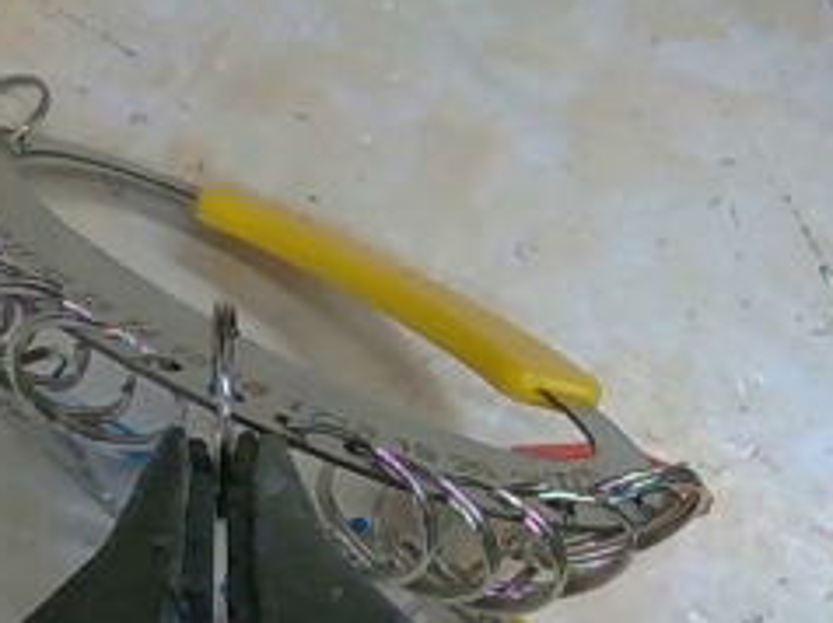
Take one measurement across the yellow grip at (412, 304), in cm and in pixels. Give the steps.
Actual size ≈ 7.7 cm
Edges: (208, 189), (592, 405)
Apparent size = √((592 − 208)² + (405 − 189)²) = 441 px
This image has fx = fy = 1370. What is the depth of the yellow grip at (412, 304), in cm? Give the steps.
Distance from the camera = focal length × actual size ÷ apparent size = 1370 × 7.7 ÷ 441 = 23.9 cm
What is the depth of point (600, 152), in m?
0.257
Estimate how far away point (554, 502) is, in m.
0.163
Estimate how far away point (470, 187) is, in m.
0.253
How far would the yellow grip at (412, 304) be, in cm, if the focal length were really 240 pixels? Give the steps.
Distance from the camera = focal length × actual size ÷ apparent size = 240 × 7.7 ÷ 441 = 4.2 cm
